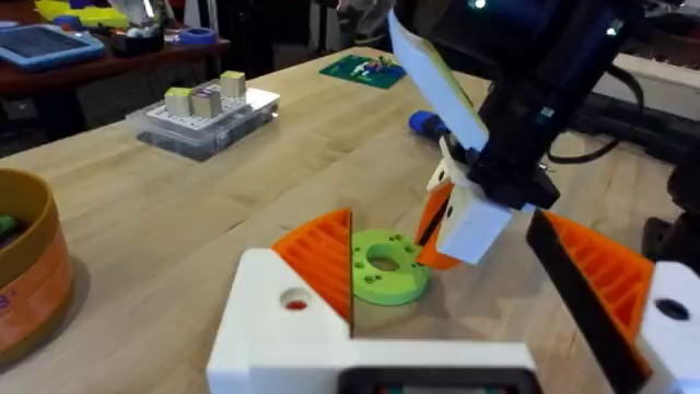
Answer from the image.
I'd like the distance from the camera to the point at x=308, y=24. Tell me briefly.
Depth: 2.648m.

Please estimate how far the point at x=152, y=266 lies from the point at x=308, y=24. Tell me briefly.
It comes to 2.581m.

Give me the depth of the point at x=549, y=163. Tell me briefly.
About 0.616m.

Is it the point at x=152, y=266 or the point at x=165, y=368 that's closer to the camera? Tell me briefly.
That would be the point at x=165, y=368.

Tell me if the point at x=80, y=155 is farther away than the point at x=602, y=134. (Y/N)
N

In this photo, does the point at x=95, y=267 lie less than 0.2m from the point the shot was taken from? (Y/N)
N

